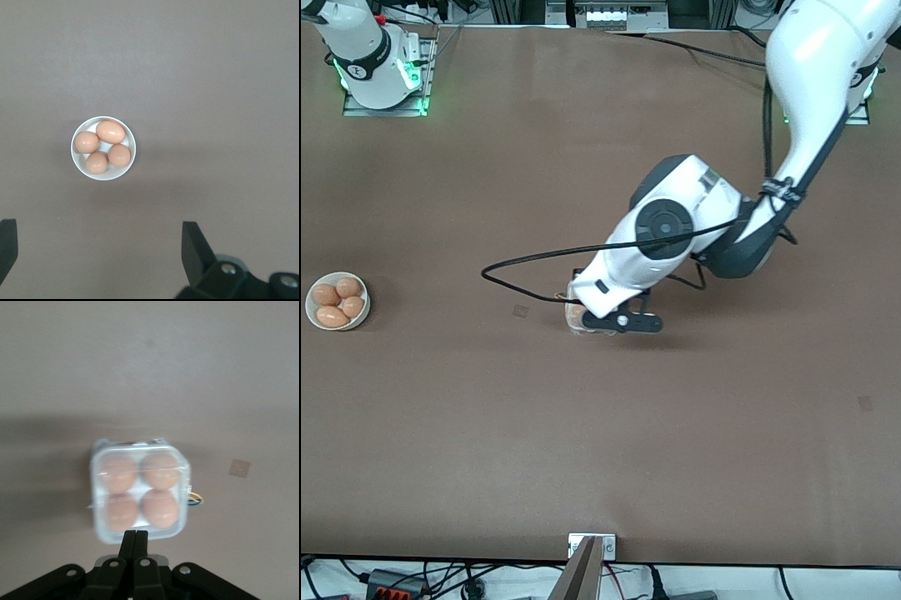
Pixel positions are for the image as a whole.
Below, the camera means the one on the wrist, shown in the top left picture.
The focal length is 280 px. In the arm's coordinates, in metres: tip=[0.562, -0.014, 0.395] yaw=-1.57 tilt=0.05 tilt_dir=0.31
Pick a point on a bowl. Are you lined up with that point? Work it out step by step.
Bowl: pixel (79, 160)
Spot straight below the gripper: (116, 145)
Offset right in the image ≈ -0.070 m
Offset up in the image ≈ -0.028 m
Image right, in the arm's axes = (cos(yaw), sin(yaw)) = (cos(-1.57), sin(-1.57)) = (0.001, -1.000)
Image up, in the arm's axes = (-sin(yaw), cos(yaw)) = (1.000, 0.001)
Move = offset right * image right + offset up * image up = -0.070 * (0.001, -1.000) + (-0.028) * (1.000, 0.001) = (-0.028, 0.070) m
Goal = tip + move = (0.562, -0.014) + (-0.028, 0.070) = (0.534, 0.056) m
Distance to move = sqrt((-0.028)^2 + 0.070^2) = 0.075 m
Lined up (within 0.02 m)? 0.075 >= 0.02, so no
